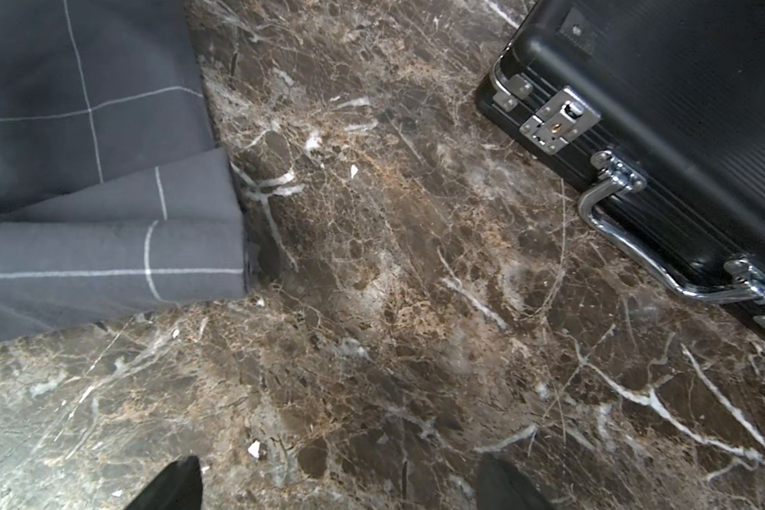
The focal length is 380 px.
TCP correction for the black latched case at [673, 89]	right 20 cm and up 7 cm
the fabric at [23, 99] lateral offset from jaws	left 17 cm
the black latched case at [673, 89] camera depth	23 cm
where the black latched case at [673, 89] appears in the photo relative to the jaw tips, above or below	above
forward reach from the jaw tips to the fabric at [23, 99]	16 cm
